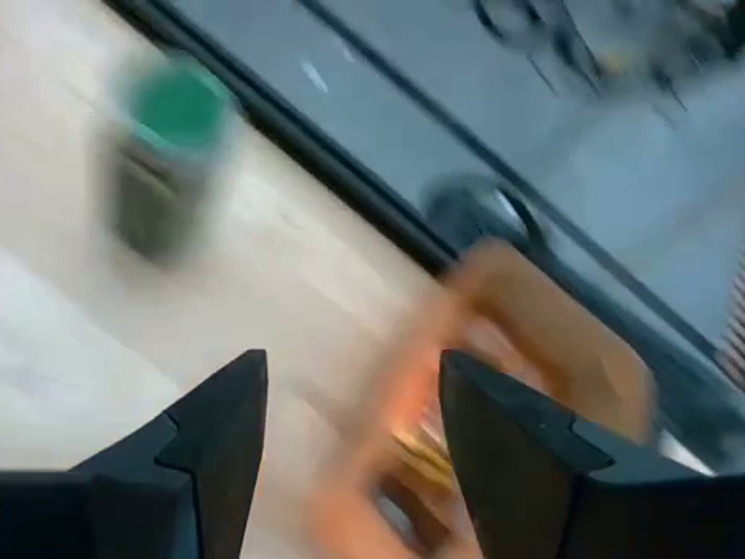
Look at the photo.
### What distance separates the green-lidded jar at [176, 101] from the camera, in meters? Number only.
0.191

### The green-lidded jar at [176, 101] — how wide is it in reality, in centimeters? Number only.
4.0

